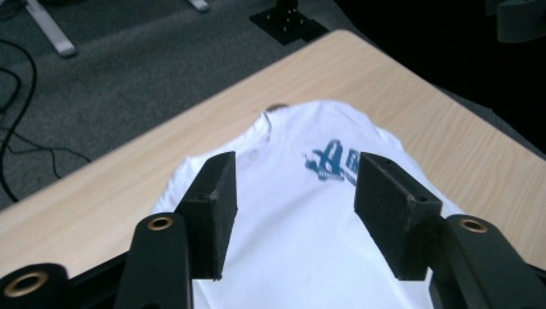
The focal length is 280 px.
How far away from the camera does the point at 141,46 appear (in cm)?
145.1

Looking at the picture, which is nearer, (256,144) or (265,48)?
(256,144)

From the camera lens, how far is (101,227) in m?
0.28

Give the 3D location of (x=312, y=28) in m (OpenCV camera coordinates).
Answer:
(0.236, -0.727, 1.616)

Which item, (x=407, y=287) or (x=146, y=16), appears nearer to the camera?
(x=407, y=287)

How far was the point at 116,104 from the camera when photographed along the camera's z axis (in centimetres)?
123.5

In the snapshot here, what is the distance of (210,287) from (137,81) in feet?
4.25

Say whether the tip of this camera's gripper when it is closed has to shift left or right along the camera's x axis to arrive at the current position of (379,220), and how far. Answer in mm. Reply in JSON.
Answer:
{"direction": "right", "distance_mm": 24}

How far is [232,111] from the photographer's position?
0.38m

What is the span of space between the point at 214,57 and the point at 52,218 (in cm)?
133.0

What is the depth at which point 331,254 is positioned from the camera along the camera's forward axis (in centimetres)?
29.2

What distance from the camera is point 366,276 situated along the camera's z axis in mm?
285

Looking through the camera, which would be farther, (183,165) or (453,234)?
(183,165)

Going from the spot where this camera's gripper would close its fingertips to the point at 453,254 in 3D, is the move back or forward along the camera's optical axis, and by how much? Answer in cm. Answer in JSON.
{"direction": "back", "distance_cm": 5.1}

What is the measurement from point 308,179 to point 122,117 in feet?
3.68

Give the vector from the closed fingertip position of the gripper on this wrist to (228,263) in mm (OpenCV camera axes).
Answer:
(-53, 101, 162)

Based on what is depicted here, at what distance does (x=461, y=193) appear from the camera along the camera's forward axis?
0.35 meters

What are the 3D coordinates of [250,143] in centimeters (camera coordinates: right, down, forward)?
(-2.7, -1.3, 35.1)

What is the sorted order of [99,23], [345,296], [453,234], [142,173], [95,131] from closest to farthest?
[453,234] → [345,296] → [142,173] → [95,131] → [99,23]

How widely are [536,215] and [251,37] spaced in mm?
1521

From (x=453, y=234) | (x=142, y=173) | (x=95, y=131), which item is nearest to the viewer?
(x=453, y=234)

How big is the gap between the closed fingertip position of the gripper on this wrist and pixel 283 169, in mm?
229

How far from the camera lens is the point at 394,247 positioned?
79 mm

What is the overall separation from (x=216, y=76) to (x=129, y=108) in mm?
436

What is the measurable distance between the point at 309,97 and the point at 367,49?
0.18 m

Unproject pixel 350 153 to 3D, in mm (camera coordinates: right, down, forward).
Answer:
(102, 0, 361)

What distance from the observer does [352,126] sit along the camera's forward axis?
371 mm
